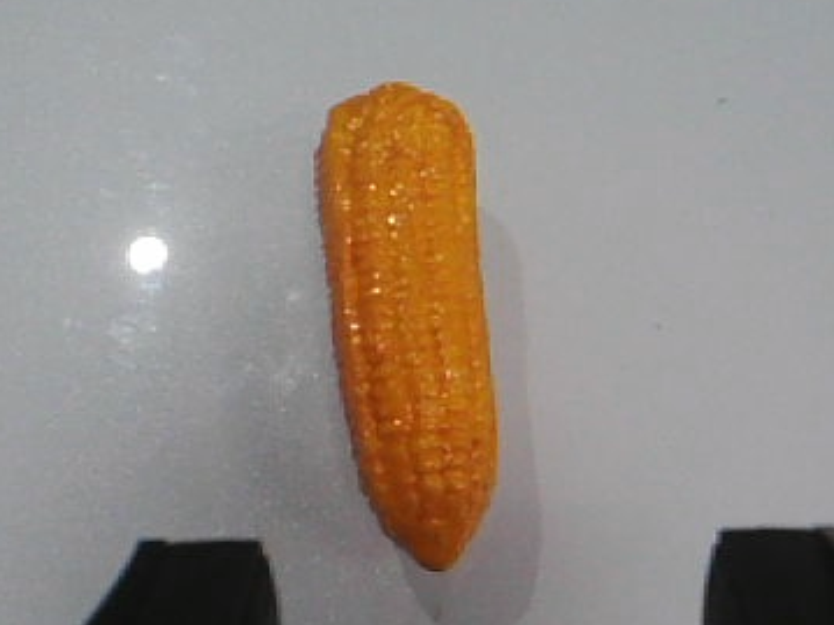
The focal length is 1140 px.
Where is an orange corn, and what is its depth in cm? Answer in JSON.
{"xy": [407, 319], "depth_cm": 29.2}
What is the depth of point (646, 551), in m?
0.307
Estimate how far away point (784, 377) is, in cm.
32.9
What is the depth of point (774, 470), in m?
0.317
